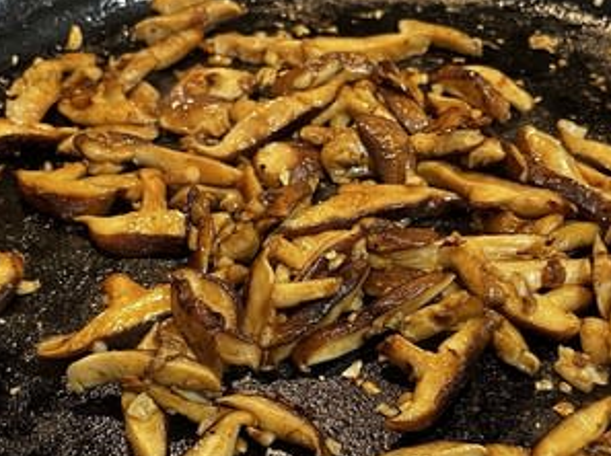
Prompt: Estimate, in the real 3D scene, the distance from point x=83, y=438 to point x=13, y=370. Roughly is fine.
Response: 3 centimeters

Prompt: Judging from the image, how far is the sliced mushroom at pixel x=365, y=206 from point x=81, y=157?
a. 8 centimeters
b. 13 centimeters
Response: a

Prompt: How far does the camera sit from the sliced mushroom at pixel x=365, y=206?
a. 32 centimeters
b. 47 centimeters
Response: b

